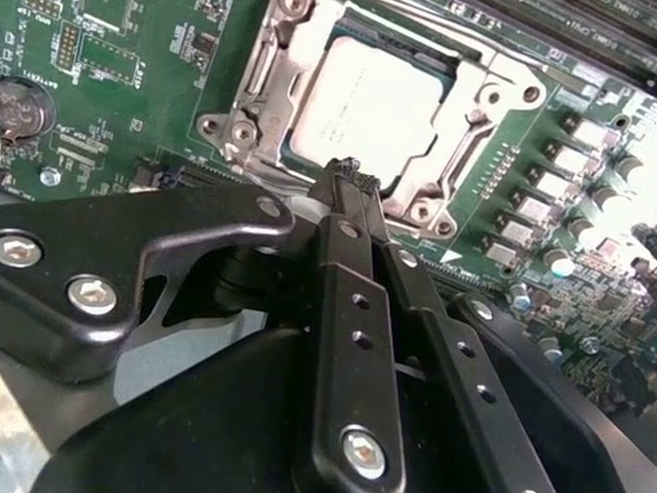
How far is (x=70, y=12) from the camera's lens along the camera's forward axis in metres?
0.169

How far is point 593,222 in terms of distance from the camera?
194mm

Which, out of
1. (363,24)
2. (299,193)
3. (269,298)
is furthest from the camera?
(299,193)

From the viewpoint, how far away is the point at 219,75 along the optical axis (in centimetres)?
17.7

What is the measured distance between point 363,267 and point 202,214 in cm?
3.4

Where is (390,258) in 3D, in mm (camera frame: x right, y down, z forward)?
(14, 3, 123)

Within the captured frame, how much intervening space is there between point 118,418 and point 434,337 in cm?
5.5

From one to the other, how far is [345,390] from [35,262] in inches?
1.78

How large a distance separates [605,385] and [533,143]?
0.401ft

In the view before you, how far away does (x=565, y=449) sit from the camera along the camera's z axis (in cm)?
9.7

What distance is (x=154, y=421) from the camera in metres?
0.063

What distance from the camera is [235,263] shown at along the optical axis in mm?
107

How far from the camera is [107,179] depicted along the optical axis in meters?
0.201

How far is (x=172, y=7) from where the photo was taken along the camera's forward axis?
16.6 centimetres

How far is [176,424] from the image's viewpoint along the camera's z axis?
64mm

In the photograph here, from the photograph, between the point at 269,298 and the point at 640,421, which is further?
the point at 640,421

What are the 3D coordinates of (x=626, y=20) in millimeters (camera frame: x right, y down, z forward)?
(89, -68, 158)

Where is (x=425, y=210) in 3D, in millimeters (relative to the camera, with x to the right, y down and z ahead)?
(35, -13, 193)

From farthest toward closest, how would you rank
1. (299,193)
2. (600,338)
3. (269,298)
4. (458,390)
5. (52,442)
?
1. (600,338)
2. (299,193)
3. (269,298)
4. (458,390)
5. (52,442)

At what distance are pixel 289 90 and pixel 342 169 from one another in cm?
3.5

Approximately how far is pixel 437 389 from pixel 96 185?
16.5cm

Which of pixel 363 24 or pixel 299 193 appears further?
pixel 299 193

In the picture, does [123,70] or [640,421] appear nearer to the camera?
[123,70]
